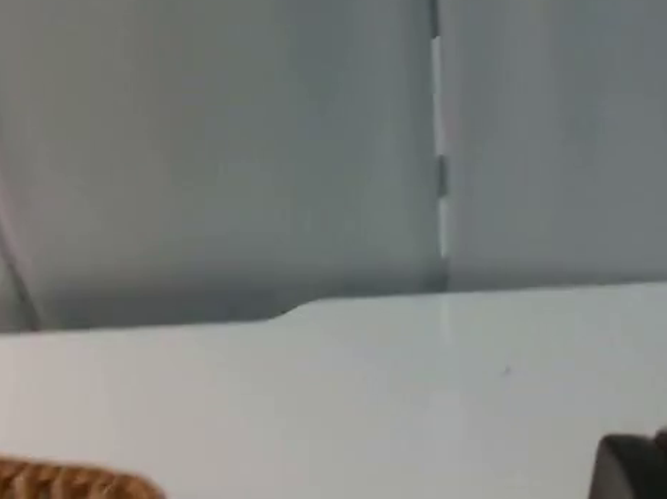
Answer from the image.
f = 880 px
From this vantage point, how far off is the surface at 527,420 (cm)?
68.4 cm

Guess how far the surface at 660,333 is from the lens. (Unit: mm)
773 mm

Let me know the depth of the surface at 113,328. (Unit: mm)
893 mm

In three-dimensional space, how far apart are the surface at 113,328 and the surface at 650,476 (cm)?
83.3 cm

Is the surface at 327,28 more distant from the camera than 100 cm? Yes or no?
no

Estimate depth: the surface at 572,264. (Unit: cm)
82.9 cm

